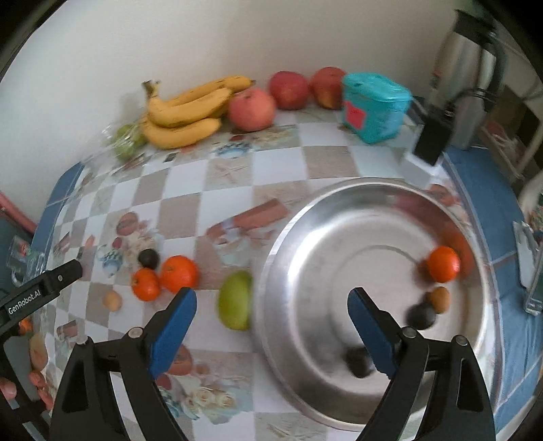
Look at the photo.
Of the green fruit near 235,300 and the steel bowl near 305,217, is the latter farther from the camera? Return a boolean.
True
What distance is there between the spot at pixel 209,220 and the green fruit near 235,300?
Approximately 11.2 cm.
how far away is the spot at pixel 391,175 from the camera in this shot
Approximately 23.0 cm.
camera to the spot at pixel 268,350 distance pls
Approximately 13.9 cm.
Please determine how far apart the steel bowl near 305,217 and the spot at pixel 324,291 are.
Approximately 7.1 cm.
